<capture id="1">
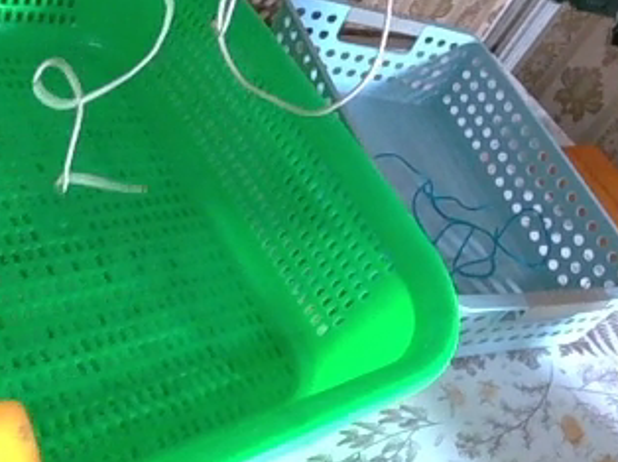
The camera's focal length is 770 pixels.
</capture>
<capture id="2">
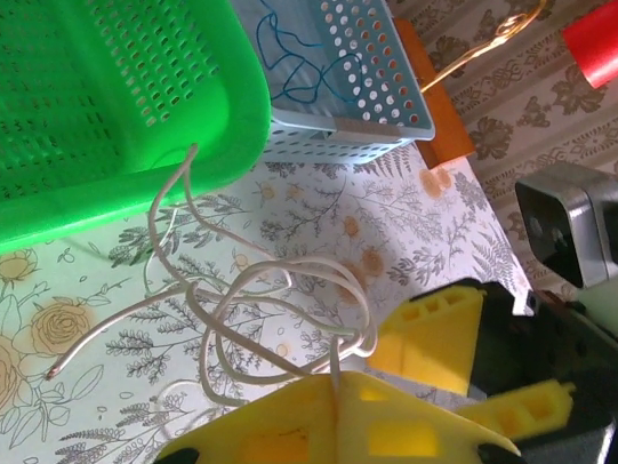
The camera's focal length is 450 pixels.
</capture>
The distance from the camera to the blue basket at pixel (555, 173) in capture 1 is 59.6 cm.
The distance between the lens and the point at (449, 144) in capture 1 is 67.6 cm.
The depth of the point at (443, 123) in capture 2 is 58.2 cm.
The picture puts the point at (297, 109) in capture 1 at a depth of 45.6 cm.
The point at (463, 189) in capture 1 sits 64.0 cm from the camera.
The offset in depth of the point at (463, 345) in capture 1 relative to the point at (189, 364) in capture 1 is 7.3 cm.
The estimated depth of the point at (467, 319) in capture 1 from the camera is 45.2 cm.
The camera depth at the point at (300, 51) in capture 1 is 54.3 cm.
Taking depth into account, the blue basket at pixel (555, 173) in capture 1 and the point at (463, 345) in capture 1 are 18.7 cm apart.
